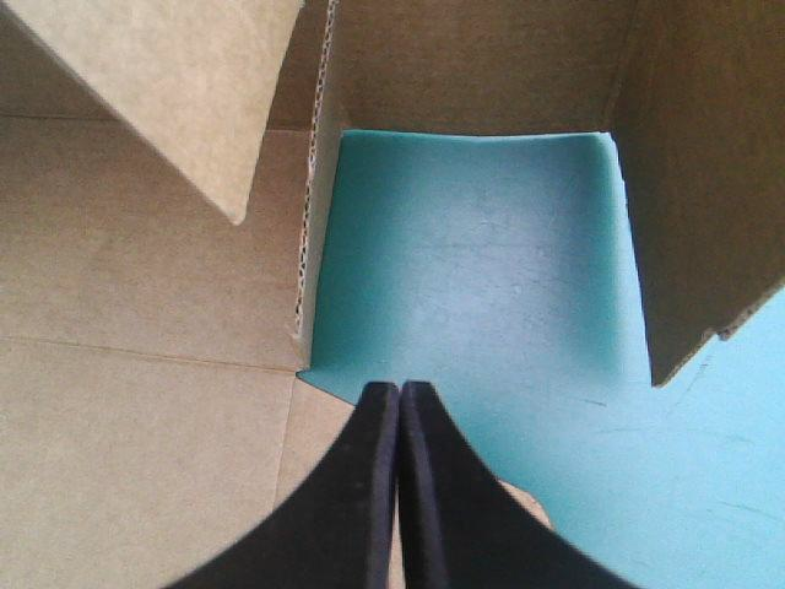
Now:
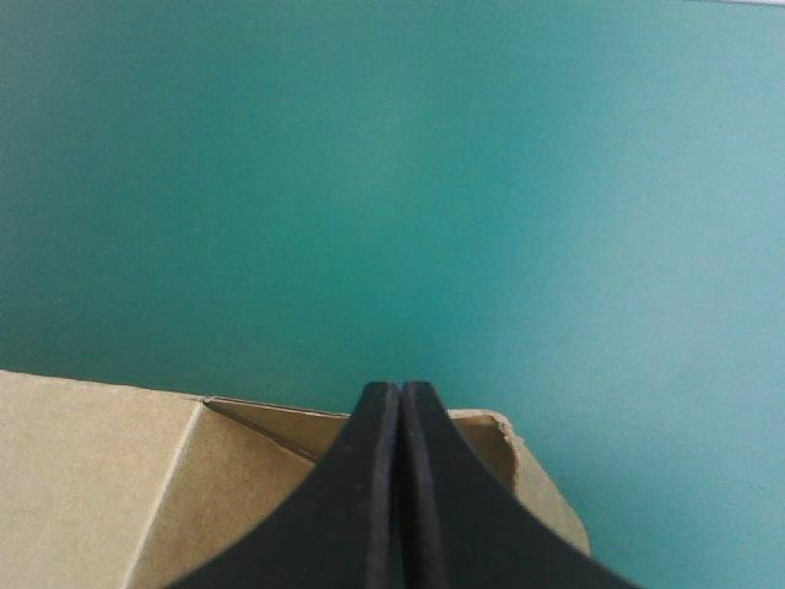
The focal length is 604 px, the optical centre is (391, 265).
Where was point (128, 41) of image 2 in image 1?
out of view
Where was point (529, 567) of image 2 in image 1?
on the gripper
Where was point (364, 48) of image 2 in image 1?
out of view
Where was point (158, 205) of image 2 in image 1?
out of view
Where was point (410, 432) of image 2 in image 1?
on the gripper
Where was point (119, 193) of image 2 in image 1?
out of view
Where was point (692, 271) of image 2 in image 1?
out of view
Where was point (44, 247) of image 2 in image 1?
out of view
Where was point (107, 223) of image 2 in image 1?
out of view
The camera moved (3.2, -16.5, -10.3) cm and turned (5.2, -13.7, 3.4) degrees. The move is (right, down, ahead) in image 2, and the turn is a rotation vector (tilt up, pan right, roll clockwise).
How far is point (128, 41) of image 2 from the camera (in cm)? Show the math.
Match in image 1: out of view, so can't triangulate
Estimated depth ≈ 58.2 cm
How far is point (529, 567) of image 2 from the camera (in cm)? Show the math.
Match in image 1: it moves with the camera, so can't triangulate
Estimated depth ≈ 6.3 cm
